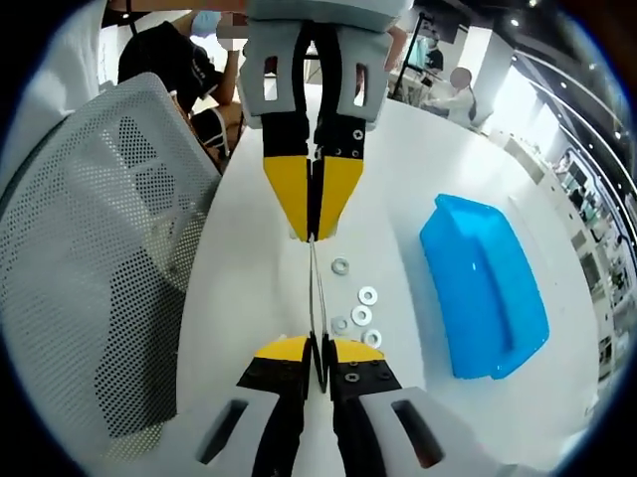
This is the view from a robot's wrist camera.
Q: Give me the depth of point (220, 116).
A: 24.2 inches
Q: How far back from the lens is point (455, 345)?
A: 5.3 inches
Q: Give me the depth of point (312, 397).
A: 4.3 inches
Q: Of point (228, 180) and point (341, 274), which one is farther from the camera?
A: Point (228, 180)
